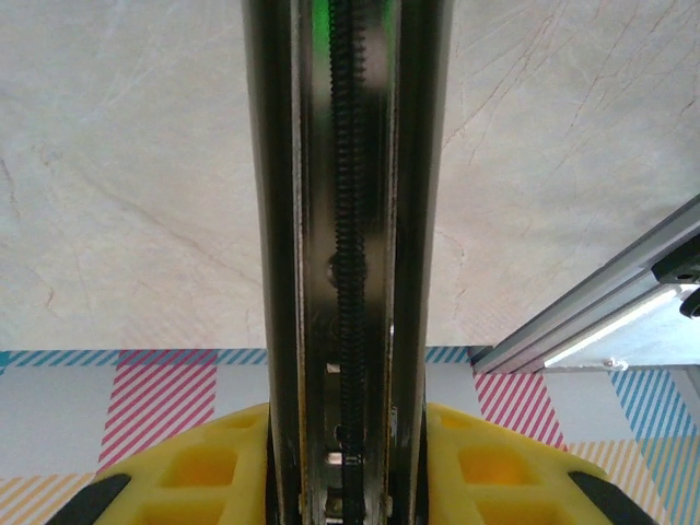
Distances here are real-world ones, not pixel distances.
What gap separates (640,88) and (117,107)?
0.596ft

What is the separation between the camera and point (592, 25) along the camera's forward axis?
0.13m

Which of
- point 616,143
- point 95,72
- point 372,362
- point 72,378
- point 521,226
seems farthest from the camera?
point 72,378

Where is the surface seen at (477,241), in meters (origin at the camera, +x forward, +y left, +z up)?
(0.231, -0.072, 0.012)

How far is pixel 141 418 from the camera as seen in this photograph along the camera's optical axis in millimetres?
366

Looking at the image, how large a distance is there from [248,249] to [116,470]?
0.528ft

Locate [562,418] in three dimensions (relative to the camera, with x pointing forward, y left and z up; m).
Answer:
(0.449, -0.231, -0.163)

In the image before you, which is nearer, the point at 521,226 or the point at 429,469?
the point at 429,469

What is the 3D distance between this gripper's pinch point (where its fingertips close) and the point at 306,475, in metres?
0.03

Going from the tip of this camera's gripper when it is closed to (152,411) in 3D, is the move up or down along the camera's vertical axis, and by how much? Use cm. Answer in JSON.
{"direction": "down", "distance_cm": 9.3}

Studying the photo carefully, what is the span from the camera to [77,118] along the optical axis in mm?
143

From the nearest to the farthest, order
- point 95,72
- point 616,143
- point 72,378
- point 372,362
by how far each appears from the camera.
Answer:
point 372,362, point 95,72, point 616,143, point 72,378

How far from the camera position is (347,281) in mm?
54

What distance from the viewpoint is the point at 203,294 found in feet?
0.83

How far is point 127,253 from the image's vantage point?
0.21 meters

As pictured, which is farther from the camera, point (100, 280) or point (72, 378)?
point (72, 378)

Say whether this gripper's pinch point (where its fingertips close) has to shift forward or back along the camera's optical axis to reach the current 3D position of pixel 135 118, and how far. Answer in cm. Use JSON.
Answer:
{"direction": "forward", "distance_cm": 5.2}

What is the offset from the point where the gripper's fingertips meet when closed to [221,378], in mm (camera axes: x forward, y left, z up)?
(305, 114, -72)

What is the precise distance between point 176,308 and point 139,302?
22 millimetres

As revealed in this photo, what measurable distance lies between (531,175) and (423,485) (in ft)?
0.52

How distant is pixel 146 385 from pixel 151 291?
17.6cm

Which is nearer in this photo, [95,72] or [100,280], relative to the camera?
[95,72]

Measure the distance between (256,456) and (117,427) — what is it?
358 millimetres

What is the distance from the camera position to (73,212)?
18.3 centimetres

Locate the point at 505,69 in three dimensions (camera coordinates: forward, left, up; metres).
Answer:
(0.141, -0.054, 0.064)

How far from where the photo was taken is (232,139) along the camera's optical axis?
156mm

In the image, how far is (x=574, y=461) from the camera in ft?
0.21
